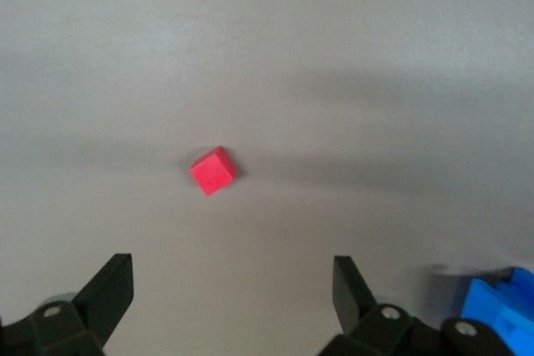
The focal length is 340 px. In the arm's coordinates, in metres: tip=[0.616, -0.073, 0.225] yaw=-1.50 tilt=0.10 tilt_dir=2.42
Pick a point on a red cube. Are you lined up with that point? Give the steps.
Red cube: at (213, 172)
Where the gripper would land: (260, 172)
Offset right in the picture: about -0.046 m
Offset up in the picture: about 0.008 m
Picture right, in the arm's axes = (cos(yaw), sin(yaw)) = (cos(-1.50), sin(-1.50)) = (0.071, -0.997)
Picture up, in the arm's axes = (-sin(yaw), cos(yaw)) = (0.997, 0.071)
Move = offset right * picture right + offset up * picture up = -0.046 * (0.071, -0.997) + 0.008 * (0.997, 0.071) = (0.005, 0.046) m
New position = tip + move = (0.616, -0.073) + (0.005, 0.046) = (0.621, -0.027) m
Length of the move = sqrt(0.005^2 + 0.046^2) = 0.046 m
Lined up (within 0.02 m)? 0.046 >= 0.02, so no
